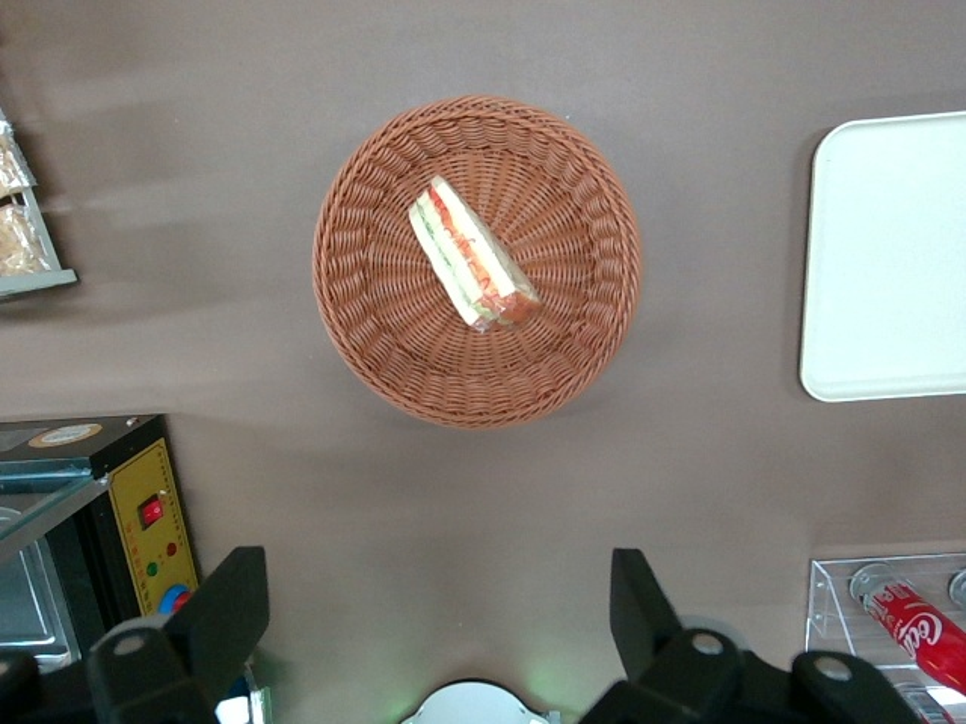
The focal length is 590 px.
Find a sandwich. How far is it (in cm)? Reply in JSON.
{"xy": [473, 257], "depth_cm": 46.8}
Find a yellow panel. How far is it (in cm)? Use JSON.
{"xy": [153, 528], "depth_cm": 59.7}
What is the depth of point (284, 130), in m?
0.55
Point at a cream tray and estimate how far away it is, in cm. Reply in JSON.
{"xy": [889, 257], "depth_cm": 55.6}
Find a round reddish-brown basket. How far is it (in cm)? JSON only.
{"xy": [364, 302], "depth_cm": 56.9}
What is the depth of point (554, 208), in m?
0.54
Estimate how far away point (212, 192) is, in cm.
56.7
